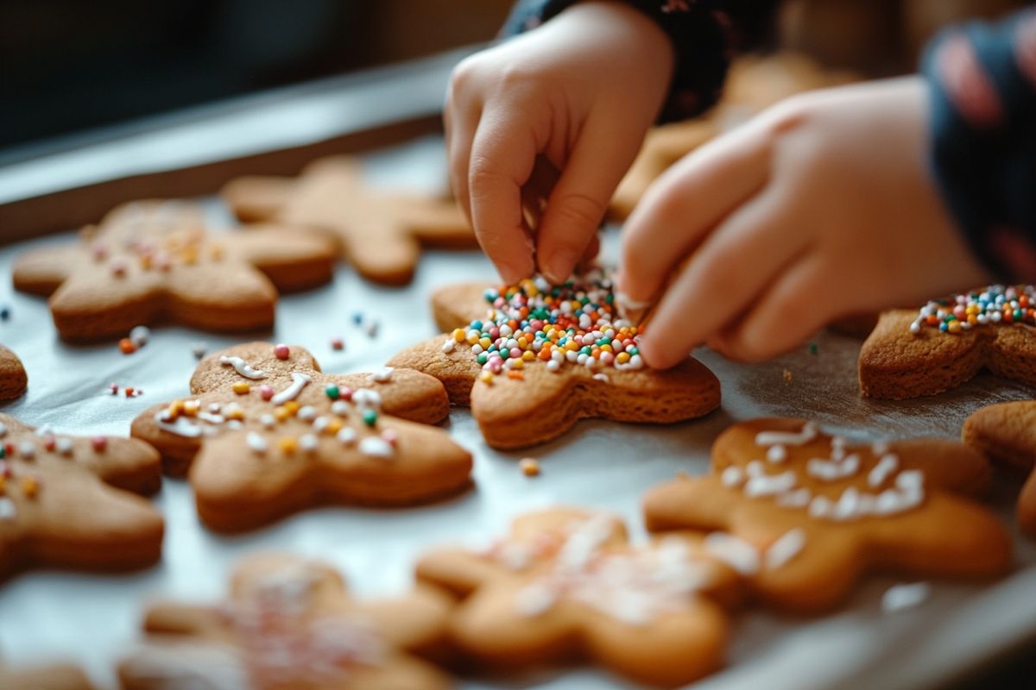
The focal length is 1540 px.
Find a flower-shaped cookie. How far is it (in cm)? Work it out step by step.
Pixel: (834, 512)
Endpoints: (644, 499), (1001, 524)
Span in pixels = √((1001 - 644)² + (524 - 499)²) = 358 px
Actual span ≈ 8.3 cm
Depth = focal length · actual span / span in pixels = 1540 · 8.3 / 358 = 35.7 cm
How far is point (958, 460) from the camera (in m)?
0.371
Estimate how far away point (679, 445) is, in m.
0.404
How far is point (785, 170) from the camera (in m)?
0.349
